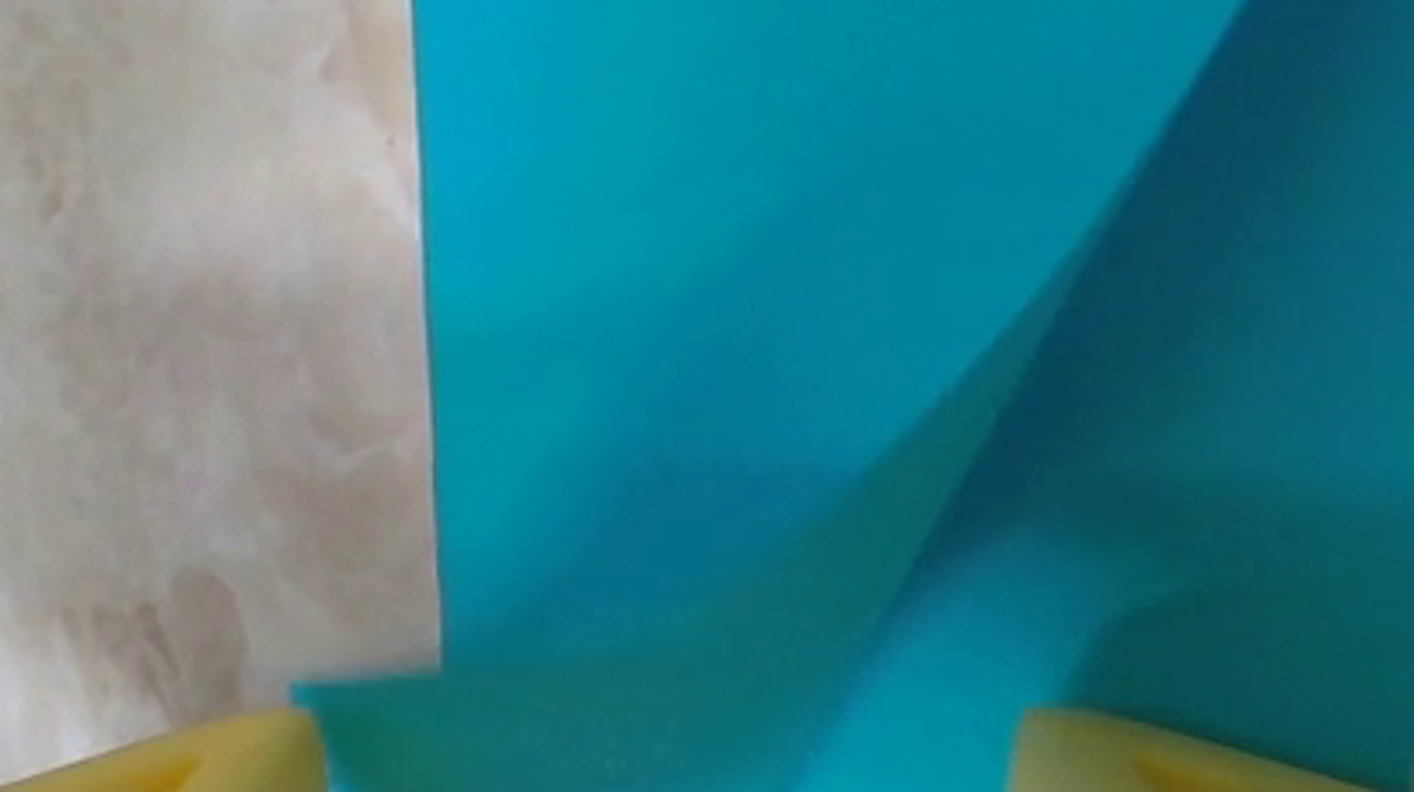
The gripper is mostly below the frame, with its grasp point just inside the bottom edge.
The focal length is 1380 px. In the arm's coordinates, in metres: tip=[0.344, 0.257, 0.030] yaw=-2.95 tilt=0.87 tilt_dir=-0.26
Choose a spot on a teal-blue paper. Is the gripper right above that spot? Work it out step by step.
Teal-blue paper: pixel (965, 99)
Going straight down, the gripper lands at: (856, 687)
Offset right in the picture ≈ 0.010 m
Offset up in the picture ≈ 0.046 m
Picture right, in the arm's axes = (cos(yaw), sin(yaw)) = (cos(-2.95), sin(-2.95)) = (-0.982, -0.190)
Picture up, in the arm's axes = (-sin(yaw), cos(yaw)) = (0.190, -0.982)
Move = offset right · picture right + offset up · picture up = 0.010 · (-0.982, -0.190) + 0.046 · (0.190, -0.982) = (-0.001, -0.047) m
Goal = tip + move = (0.344, 0.257) + (-0.001, -0.047) = (0.343, 0.210) m
Length of the move = √((-0.001)² + (-0.047)²) = 0.047 m
Lined up (within 0.02 m)? 0.047 ≥ 0.02, so no
